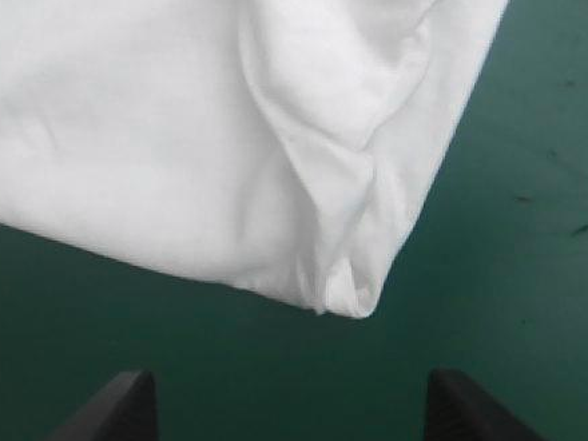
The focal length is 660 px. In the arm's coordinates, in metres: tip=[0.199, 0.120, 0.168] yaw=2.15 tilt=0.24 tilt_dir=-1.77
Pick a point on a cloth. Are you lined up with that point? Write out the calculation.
Cloth: at (235, 120)
Going straight down, the gripper lands at: (328, 300)
Gap right in the picture ~ -0.030 m
Gap up in the picture ~ 0.052 m
Picture right, in the arm's axes = (cos(yaw), sin(yaw)) = (cos(2.15), sin(2.15)) = (-0.547, 0.837)
Picture up, in the arm's axes = (-sin(yaw), cos(yaw)) = (-0.837, -0.547)
Move = gap right * picture right + gap up * picture up = -0.030 * (-0.547, 0.837) + 0.052 * (-0.837, -0.547) = (-0.027, -0.054) m
Goal = tip + move = (0.199, 0.120) + (-0.027, -0.054) = (0.172, 0.066) m
Length of the move = sqrt((-0.027)**2 + (-0.054)**2) = 0.060 m
Lined up (within 0.02 m)? 0.060 >= 0.02, so no
